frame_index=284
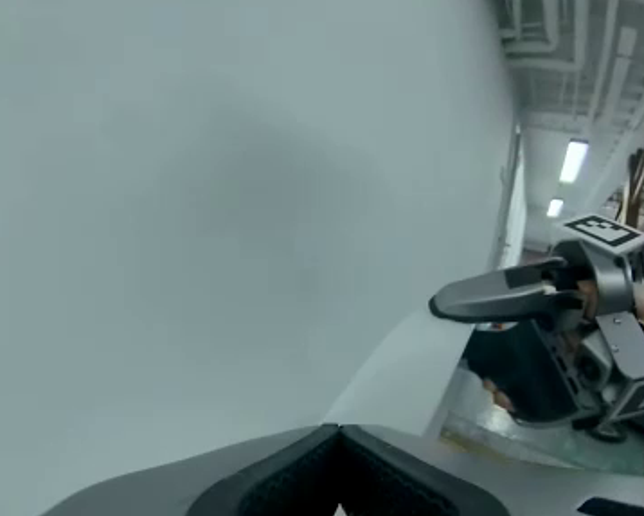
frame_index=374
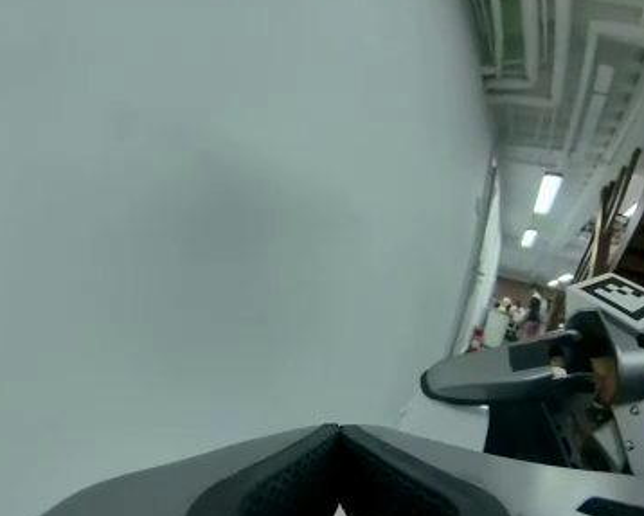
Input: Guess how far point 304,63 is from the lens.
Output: 0.402 meters
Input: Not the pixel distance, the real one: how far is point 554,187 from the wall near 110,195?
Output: 3.738 meters
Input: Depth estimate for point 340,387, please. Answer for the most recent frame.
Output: 0.690 meters
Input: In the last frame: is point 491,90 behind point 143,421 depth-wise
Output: yep
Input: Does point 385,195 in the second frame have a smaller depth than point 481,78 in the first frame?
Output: yep
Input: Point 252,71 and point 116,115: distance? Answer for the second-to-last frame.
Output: 0.171 meters
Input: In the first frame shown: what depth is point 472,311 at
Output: 0.176 meters
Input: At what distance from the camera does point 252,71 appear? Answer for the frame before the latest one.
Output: 0.308 meters
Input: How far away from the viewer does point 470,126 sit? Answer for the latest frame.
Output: 1.357 meters
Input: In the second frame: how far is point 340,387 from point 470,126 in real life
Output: 1.499 meters
